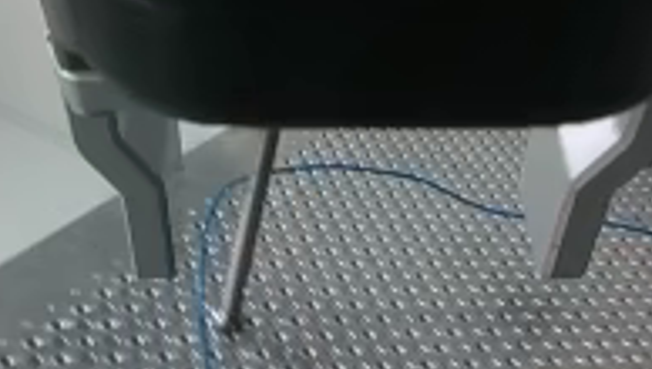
Distance from the upright post located at (243,239) to pixel (99,216)? Say it as you would aloud.
=> fourteen centimetres
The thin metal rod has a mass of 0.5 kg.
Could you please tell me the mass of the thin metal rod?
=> The thin metal rod has a mass of 0.5 kg.
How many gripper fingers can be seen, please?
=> Two gripper fingers.
Please determine whether pixel (35,142) is closer to the camera than pixel (559,303). True or false?
=> false
How far does the camera sit from pixel (519,353)? Say it as you would aloud.
=> sixty-three centimetres
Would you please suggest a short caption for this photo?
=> Gripper above a textured metal surface
depth check: pixel (11,88) beyond the upright post located at (243,239)? True or false?
=> true
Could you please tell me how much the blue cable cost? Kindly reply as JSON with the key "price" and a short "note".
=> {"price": null, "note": "I'm sorry, the price can't be determined from the photo."}
